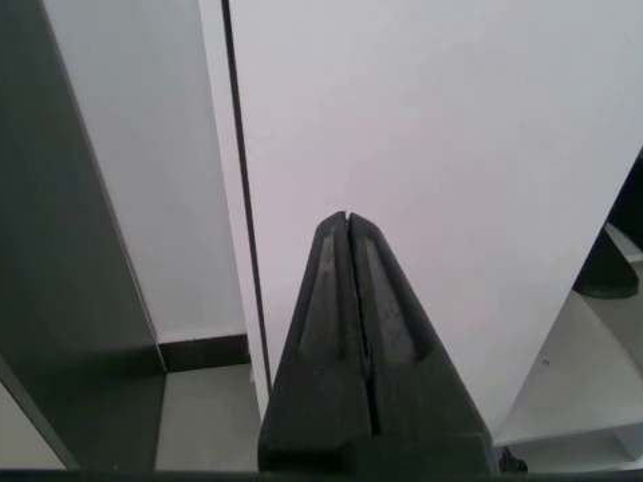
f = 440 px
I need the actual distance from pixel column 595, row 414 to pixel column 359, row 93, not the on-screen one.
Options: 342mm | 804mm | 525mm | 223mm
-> 525mm
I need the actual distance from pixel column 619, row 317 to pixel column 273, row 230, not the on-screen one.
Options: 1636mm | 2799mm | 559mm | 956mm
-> 559mm
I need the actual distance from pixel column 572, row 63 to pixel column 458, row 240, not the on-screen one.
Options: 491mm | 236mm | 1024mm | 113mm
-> 113mm
